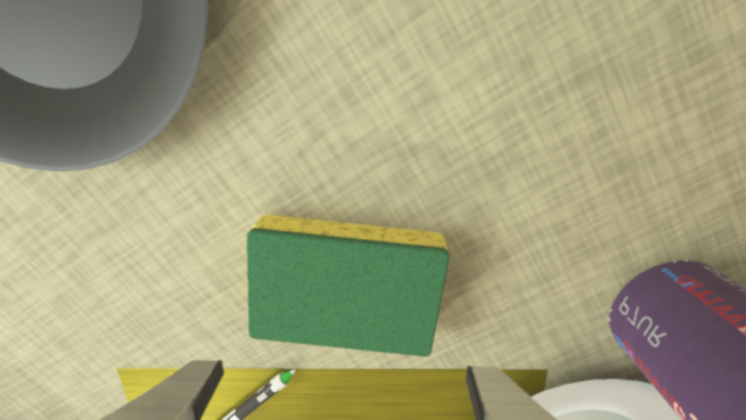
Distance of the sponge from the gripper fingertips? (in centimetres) ~9.3 centimetres
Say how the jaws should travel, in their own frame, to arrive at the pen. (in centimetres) 6.8 centimetres to the left / 12.5 centimetres down / 10.4 centimetres forward
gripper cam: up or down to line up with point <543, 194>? Up
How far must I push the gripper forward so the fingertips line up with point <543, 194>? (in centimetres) ~11.2 centimetres
